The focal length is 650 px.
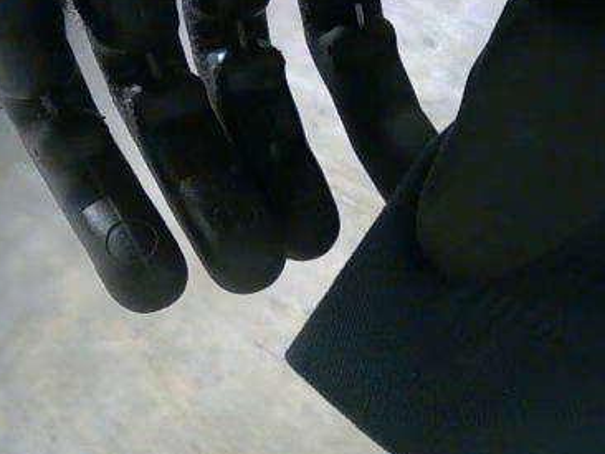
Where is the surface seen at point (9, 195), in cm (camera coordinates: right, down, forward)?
(-49.9, -5.1, 112.6)

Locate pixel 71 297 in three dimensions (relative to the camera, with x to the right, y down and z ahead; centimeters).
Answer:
(-32.4, 10.1, 91.5)

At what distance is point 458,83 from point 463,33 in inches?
2.95

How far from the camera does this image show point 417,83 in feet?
2.603

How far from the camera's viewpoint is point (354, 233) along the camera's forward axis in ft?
2.400

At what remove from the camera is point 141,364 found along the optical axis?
792mm

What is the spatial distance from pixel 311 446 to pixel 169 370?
8.76 inches

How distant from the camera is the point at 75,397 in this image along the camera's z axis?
0.820 meters

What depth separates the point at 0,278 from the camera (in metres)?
1.025

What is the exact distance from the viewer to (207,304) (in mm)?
785

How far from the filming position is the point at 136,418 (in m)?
0.752

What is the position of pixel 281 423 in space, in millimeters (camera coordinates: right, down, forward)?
(-21, 204, 654)

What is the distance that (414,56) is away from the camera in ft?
2.684

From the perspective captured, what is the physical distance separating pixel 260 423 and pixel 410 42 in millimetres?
499

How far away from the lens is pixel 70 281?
36.82 inches
